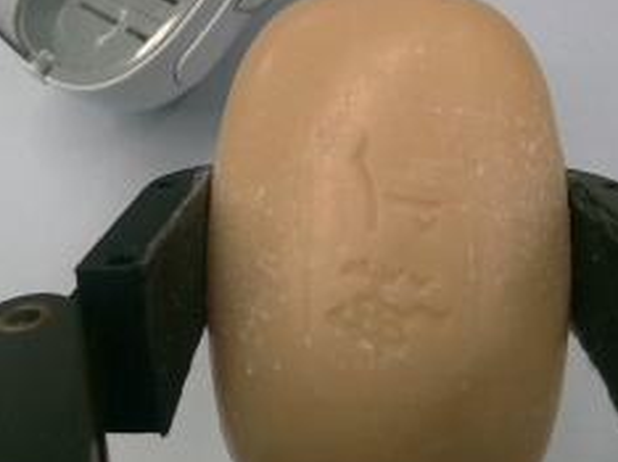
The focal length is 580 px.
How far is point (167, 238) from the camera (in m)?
0.081
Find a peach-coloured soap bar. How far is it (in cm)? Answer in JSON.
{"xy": [389, 275], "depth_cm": 8.2}
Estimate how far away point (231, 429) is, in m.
0.090
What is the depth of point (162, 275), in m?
0.078
